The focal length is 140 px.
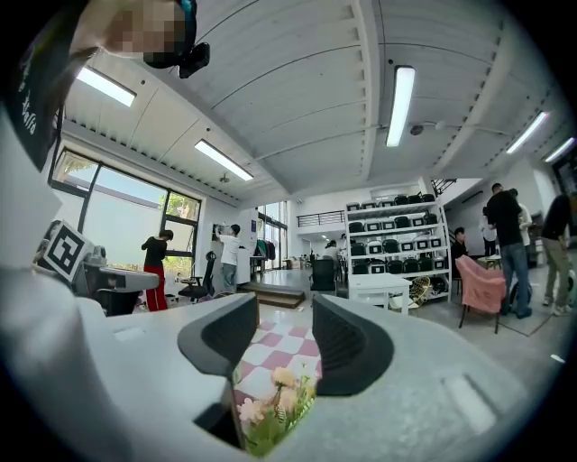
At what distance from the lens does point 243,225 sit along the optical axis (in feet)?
15.106

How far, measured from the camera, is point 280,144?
2.130 m

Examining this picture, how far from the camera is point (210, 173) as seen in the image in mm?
2800

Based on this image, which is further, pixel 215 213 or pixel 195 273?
pixel 215 213

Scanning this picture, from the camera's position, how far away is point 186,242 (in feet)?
10.018

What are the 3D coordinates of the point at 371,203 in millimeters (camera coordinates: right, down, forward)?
(1739, -483, 2452)

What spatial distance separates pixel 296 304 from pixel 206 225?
277.7 cm

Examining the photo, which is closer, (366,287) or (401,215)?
(366,287)

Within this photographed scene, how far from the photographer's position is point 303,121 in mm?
1658

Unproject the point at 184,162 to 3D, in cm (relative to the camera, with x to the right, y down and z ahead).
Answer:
(-209.5, -134.1, 229.0)

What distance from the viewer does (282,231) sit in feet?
18.109

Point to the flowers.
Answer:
(275,406)

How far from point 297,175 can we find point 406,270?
9.792 feet

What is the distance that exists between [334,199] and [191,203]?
4804 mm

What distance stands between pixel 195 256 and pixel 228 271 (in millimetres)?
1211

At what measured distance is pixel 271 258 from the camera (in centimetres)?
524.1

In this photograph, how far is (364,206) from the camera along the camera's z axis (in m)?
2.502
